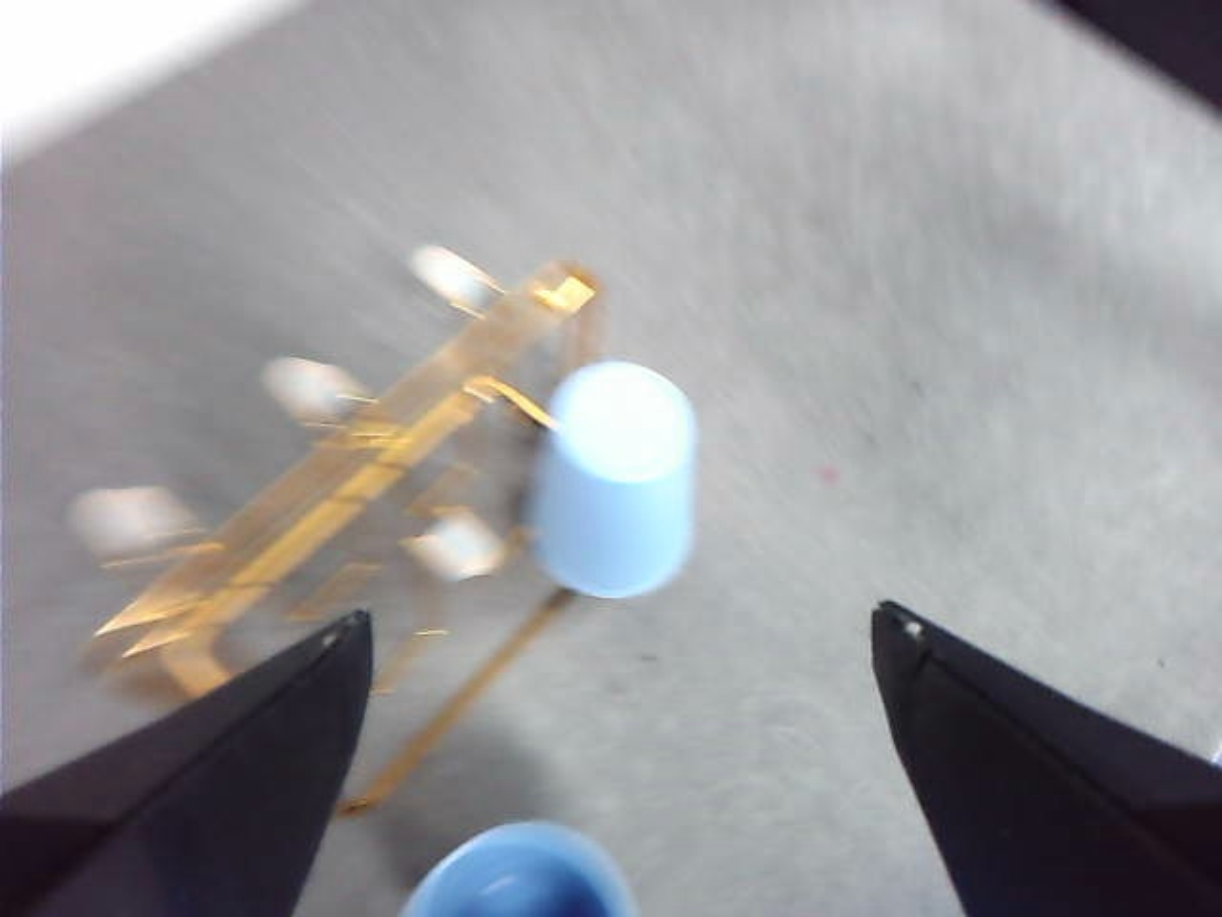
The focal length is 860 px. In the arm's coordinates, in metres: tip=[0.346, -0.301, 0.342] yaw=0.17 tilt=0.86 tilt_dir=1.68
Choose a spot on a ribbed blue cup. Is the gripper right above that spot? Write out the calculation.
Ribbed blue cup: pixel (608, 511)
Where the gripper would land: (581, 844)
Error right in the image ~ 0.007 m
Error up in the image ~ 0.116 m
Image right, in the arm's axes = (cos(yaw), sin(yaw)) = (cos(0.17), sin(0.17)) = (0.986, 0.169)
Image up, in the arm's axes = (-sin(yaw), cos(yaw)) = (-0.169, 0.986)
Move = error right * image right + error up * image up = 0.007 * (0.986, 0.169) + 0.116 * (-0.169, 0.986) = (-0.013, 0.116) m
Goal = tip + move = (0.346, -0.301) + (-0.013, 0.116) = (0.333, -0.185) m
Length of the move = sqrt((-0.013)**2 + 0.116**2) = 0.117 m
Lined up (within 0.02 m)? 0.117 >= 0.02, so no
